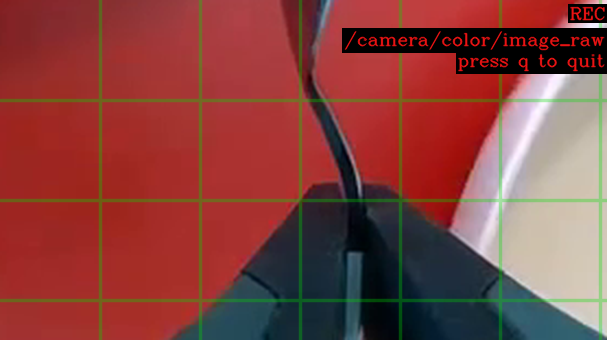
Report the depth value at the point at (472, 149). 7.8 inches
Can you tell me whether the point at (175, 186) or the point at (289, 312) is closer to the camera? The point at (289, 312)
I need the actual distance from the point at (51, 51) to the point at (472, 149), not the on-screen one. 4.5 inches
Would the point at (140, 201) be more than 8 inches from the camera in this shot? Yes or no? No
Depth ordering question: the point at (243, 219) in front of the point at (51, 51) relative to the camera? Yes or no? No
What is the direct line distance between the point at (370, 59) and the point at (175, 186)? 2.3 inches
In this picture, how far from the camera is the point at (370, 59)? 7.0 inches
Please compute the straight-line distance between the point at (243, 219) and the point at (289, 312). 4.0 inches
